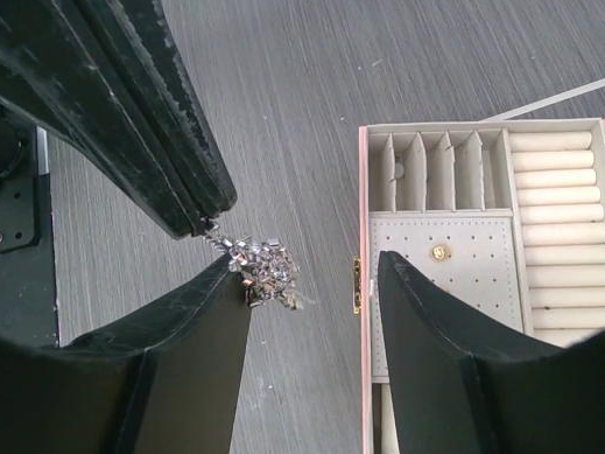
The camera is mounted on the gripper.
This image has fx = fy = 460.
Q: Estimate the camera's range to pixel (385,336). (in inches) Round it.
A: About 5 inches.
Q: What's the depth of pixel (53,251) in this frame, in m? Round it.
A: The depth is 0.43 metres.
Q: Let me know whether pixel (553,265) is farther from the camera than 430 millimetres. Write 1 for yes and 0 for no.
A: 0
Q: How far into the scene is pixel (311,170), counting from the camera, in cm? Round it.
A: It's about 41 centimetres away.
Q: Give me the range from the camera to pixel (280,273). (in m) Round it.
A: Depth: 0.13 metres.
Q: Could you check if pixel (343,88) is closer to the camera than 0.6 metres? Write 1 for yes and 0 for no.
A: 1
